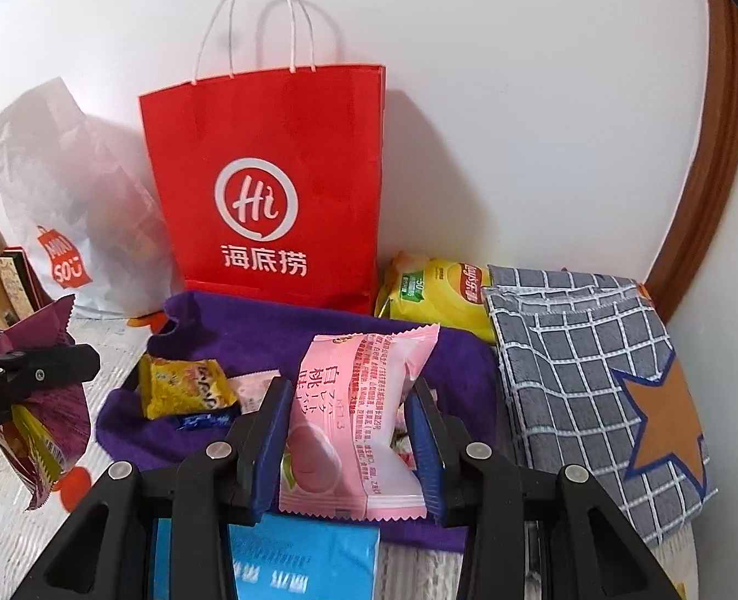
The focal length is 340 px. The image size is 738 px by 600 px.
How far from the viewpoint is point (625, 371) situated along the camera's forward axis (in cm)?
29.7

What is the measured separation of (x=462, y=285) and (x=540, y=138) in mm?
202

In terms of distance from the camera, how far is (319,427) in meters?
0.092

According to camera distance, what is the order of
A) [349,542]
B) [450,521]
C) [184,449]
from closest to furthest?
[450,521] → [349,542] → [184,449]

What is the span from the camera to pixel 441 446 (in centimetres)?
7.5

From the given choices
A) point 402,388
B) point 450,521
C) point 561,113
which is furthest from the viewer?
point 561,113

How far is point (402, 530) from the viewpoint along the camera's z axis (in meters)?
0.188

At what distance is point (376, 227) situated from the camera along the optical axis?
0.290 m

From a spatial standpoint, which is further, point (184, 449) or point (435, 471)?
point (184, 449)

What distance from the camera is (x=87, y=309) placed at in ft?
1.118

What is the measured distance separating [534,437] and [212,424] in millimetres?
270

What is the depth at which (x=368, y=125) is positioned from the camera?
22.8cm

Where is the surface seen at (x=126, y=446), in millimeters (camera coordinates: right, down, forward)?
(-196, 120, 203)

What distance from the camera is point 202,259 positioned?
1.100 ft

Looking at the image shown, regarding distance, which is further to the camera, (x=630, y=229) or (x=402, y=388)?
(x=630, y=229)

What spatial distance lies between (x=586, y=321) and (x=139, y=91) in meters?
0.620

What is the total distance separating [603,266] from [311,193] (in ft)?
1.406

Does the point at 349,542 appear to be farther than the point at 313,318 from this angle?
No

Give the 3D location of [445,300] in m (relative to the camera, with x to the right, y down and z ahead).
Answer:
(0.083, 0.001, 0.364)

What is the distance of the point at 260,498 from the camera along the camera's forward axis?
65 millimetres

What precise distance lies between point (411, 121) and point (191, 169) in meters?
0.232

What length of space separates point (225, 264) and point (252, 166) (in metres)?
0.120

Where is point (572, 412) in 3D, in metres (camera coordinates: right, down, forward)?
(0.195, 0.106, 0.266)
